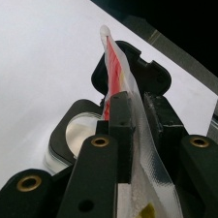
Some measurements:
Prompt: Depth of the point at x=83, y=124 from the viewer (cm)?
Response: Roughly 31.0 cm.

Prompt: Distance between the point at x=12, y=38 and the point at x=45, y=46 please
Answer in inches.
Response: Roughly 2.0 in.

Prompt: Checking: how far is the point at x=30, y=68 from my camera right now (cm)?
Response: Roughly 32.8 cm.

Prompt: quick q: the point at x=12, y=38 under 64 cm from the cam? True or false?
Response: True.

